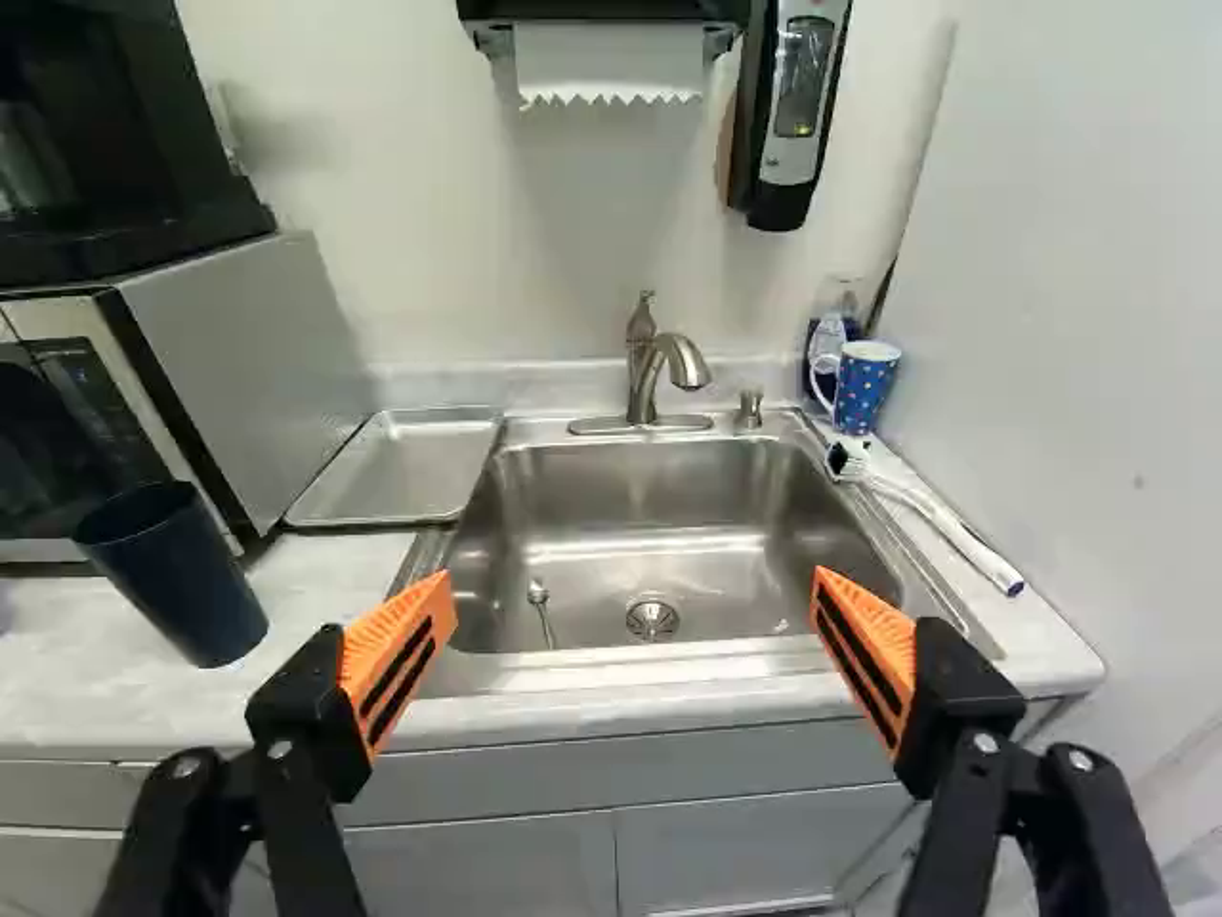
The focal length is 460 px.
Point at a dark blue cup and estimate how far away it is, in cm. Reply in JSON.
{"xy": [174, 572], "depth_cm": 37.9}
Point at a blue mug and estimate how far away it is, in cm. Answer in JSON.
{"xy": [867, 388], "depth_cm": 74.2}
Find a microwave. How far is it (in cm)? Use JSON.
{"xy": [251, 363], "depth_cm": 53.3}
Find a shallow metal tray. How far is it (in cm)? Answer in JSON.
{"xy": [401, 469], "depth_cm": 71.4}
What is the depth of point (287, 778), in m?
0.097
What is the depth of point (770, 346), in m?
0.878
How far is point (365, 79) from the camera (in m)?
0.614
